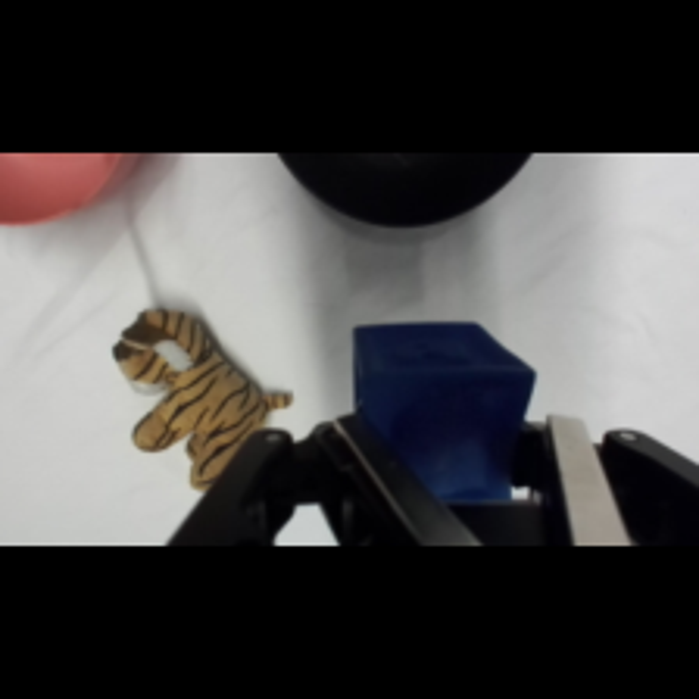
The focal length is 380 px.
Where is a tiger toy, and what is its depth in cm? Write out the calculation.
Position in the image: (210, 400)
Endpoints: (144, 448), (220, 353)
Apparent span = sqrt((220 - 144)**2 + (448 - 353)**2) = 122 px
Actual span ~ 8.4 cm
Distance = focal length * actual span / apparent span = 380 * 8.4 / 122 = 26.2 cm
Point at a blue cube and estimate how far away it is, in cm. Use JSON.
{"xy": [450, 400], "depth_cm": 11.8}
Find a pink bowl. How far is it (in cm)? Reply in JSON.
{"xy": [35, 188], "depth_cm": 25.8}
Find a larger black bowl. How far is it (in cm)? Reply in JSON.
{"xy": [397, 191], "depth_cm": 25.6}
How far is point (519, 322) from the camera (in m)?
0.306
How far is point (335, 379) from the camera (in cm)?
31.9
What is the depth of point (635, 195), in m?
0.279
